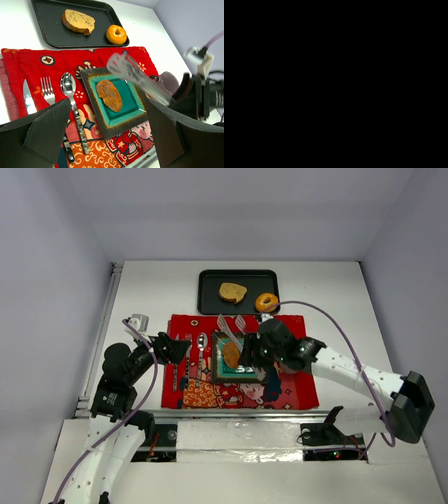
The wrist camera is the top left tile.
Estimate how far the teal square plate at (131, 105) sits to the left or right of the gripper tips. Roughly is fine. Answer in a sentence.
The left-right offset of the teal square plate at (131, 105) with respect to the end effector is 67 mm to the right.
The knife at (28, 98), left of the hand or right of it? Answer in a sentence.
In the photo, the knife at (28, 98) is found to the left of the gripper.
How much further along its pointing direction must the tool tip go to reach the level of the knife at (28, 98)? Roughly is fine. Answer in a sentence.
Measured along the approach axis, the fingertips are short of the knife at (28, 98) by 93 mm.
